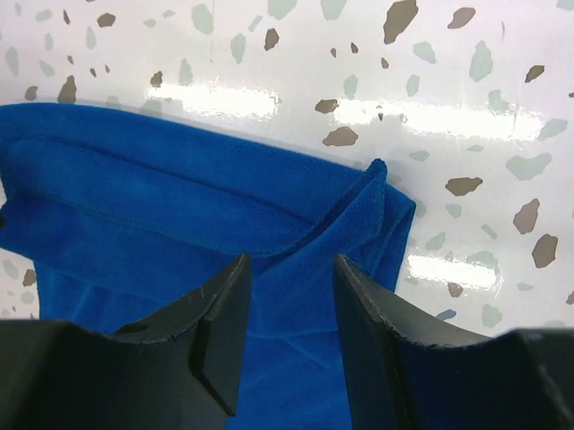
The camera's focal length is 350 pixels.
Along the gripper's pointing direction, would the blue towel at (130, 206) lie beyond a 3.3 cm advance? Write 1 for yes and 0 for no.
1
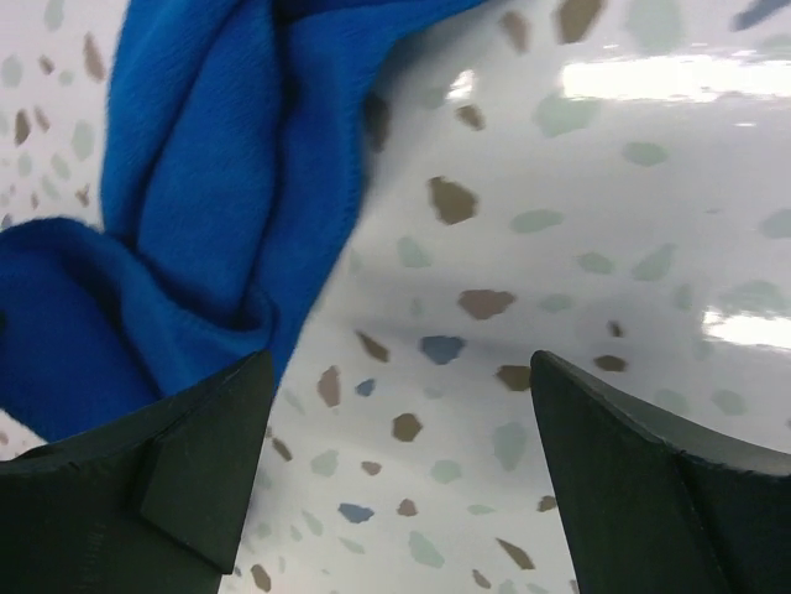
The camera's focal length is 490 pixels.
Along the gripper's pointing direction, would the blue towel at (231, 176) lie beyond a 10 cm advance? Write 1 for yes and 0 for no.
0
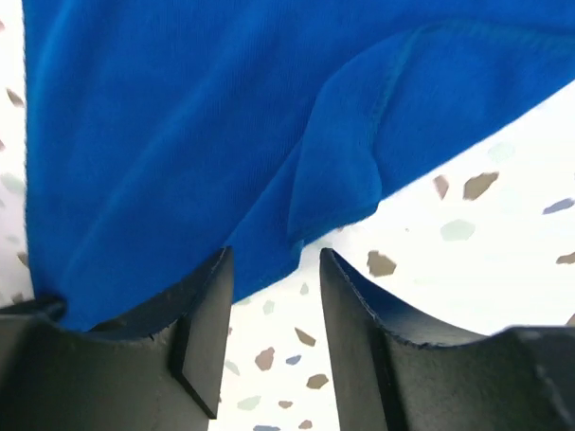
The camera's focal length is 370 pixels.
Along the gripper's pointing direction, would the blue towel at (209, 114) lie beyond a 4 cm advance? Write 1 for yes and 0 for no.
1
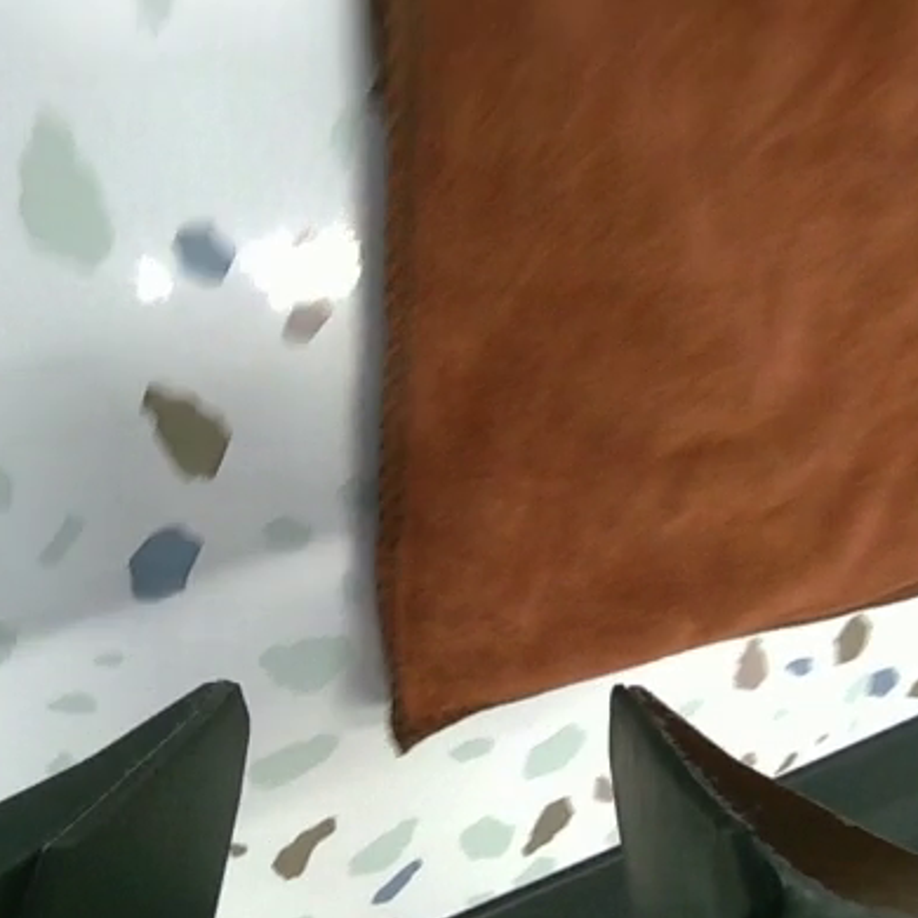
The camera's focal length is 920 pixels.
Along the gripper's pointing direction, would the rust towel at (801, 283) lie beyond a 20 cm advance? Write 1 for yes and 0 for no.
0
